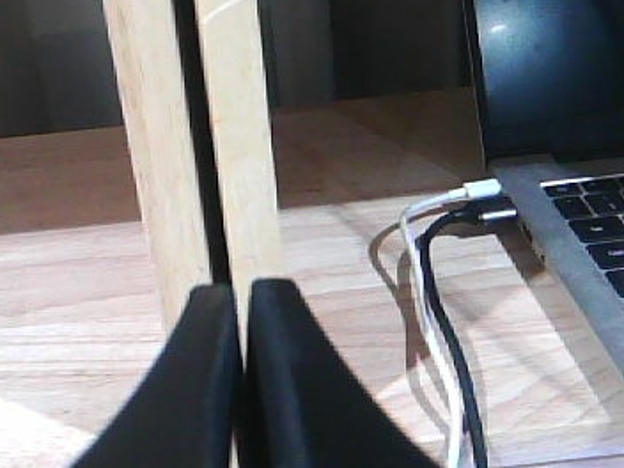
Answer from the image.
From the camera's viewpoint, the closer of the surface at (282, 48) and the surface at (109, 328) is the surface at (109, 328).
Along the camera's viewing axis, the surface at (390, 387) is 36 cm out.
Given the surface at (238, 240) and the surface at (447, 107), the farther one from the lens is the surface at (447, 107).
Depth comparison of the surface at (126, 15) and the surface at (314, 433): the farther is the surface at (126, 15).
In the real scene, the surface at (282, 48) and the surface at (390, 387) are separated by 32 cm, point to point.
